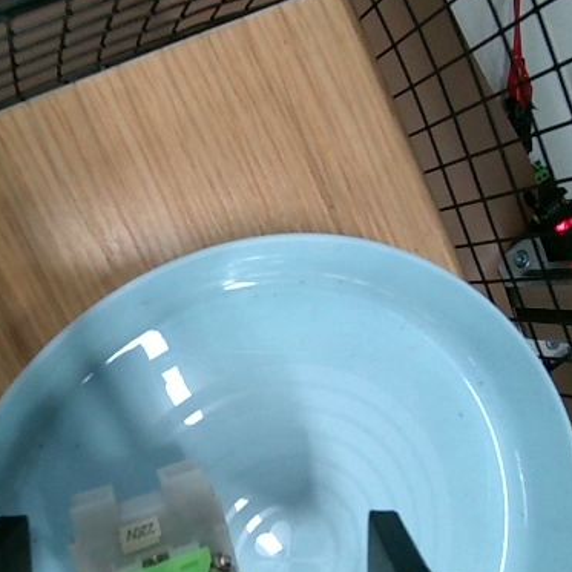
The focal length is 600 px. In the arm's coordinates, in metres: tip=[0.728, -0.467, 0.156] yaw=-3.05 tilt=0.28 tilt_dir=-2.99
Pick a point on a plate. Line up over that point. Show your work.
Plate: pixel (338, 381)
Going straight down, the gripper lands at: (202, 528)
Error right in the image: about 0.044 m
Error up in the image: about 0.037 m
Image right, in the arm's axes = (cos(yaw), sin(yaw)) = (cos(-3.05), sin(-3.05)) = (-0.996, -0.091)
Image up, in the arm's axes = (-sin(yaw), cos(yaw)) = (0.091, -0.996)
Move = error right * image right + error up * image up = 0.044 * (-0.996, -0.091) + 0.037 * (0.091, -0.996) = (-0.040, -0.041) m
New position = tip + move = (0.728, -0.467) + (-0.040, -0.041) = (0.688, -0.508) m
Length of the move = sqrt((-0.040)^2 + (-0.041)^2) = 0.057 m
Lined up to begin with (within 0.02 m)? 0.057 >= 0.02, so no
